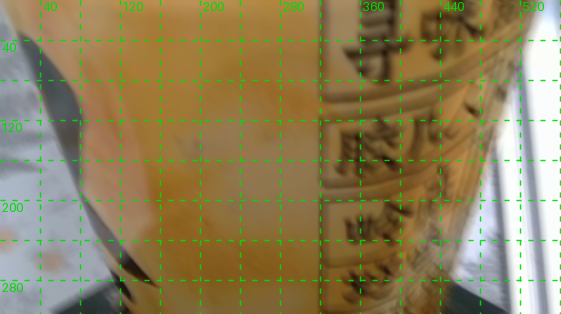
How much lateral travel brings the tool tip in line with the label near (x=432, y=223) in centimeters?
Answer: right 1.5 cm
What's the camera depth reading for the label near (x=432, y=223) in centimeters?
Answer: 5.8 cm
